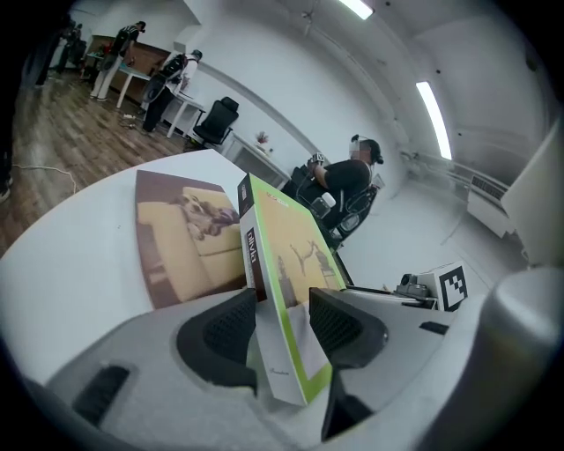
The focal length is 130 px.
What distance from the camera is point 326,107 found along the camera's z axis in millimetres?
1930

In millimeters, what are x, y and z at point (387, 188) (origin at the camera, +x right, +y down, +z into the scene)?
(2682, -891, 2809)

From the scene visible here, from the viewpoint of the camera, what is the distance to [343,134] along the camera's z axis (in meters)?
2.202

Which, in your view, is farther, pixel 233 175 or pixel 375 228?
pixel 375 228

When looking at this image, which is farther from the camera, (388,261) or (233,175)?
(388,261)

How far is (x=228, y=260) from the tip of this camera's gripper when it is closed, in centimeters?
8.8

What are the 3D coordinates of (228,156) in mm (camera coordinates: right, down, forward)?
(-1068, -1372, 2430)

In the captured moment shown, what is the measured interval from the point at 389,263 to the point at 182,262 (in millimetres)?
3215

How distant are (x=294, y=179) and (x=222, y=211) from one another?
2.337m

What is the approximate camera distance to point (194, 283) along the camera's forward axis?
0.355 ft

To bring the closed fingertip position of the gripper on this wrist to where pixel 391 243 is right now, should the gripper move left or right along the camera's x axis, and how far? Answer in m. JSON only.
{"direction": "right", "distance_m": 2.364}

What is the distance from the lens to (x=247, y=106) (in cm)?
193.4

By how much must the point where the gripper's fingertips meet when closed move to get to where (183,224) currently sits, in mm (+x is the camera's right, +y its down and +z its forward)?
(-127, -53, 32)

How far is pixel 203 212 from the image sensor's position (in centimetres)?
17.9

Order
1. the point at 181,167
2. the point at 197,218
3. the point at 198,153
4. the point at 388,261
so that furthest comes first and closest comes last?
1. the point at 388,261
2. the point at 198,153
3. the point at 181,167
4. the point at 197,218

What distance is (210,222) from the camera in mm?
177

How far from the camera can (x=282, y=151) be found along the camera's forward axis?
244.4 centimetres

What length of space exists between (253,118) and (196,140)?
1.204 m

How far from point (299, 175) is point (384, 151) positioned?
2092 millimetres

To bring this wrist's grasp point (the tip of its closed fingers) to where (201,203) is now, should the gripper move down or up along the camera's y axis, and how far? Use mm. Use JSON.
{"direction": "up", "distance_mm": 85}

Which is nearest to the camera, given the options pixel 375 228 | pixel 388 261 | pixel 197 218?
pixel 197 218

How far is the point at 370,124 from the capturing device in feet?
6.692

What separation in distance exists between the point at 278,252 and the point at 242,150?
9.052 feet

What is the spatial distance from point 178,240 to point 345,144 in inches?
120.60

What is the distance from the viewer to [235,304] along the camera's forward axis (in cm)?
7.0

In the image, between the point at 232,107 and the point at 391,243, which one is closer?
the point at 232,107

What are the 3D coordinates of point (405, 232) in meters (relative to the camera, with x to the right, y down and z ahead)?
(2.631, 0.192, 2.219)
